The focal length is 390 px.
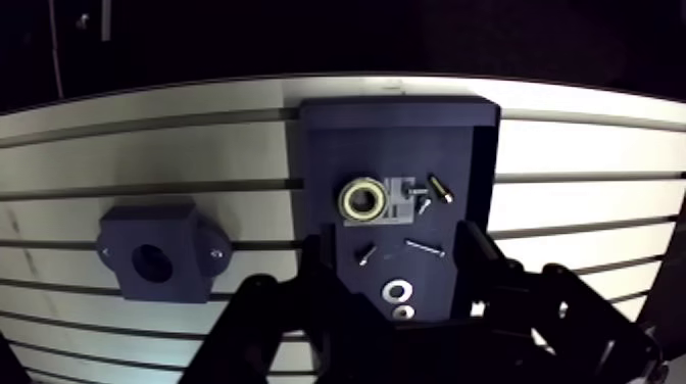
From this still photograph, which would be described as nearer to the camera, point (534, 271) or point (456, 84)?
point (456, 84)

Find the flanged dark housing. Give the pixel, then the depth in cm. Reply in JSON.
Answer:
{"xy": [153, 260], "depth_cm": 28.2}

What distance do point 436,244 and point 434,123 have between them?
0.340 ft

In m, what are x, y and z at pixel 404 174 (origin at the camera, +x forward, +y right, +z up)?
(0.266, 0.053, 0.015)

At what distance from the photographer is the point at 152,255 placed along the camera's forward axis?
28.2 cm

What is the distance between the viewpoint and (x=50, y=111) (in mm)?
243

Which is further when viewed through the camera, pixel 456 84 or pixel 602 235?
pixel 602 235

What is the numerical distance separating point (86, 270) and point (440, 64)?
33.9 cm

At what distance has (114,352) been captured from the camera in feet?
1.138

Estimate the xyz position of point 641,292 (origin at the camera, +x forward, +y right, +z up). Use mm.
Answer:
(345, 373, -115)

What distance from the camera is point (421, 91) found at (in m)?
0.249

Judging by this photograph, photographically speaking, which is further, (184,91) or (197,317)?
(197,317)

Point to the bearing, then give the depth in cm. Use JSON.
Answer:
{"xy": [362, 201], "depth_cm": 27.3}

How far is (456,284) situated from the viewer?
0.306 metres

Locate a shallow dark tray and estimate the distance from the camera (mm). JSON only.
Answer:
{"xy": [398, 123], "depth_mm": 228}

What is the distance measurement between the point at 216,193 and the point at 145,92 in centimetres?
9.0

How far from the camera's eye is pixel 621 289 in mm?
333

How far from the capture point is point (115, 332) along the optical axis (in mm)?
336

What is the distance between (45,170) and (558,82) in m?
0.414

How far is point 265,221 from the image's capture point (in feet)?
0.938
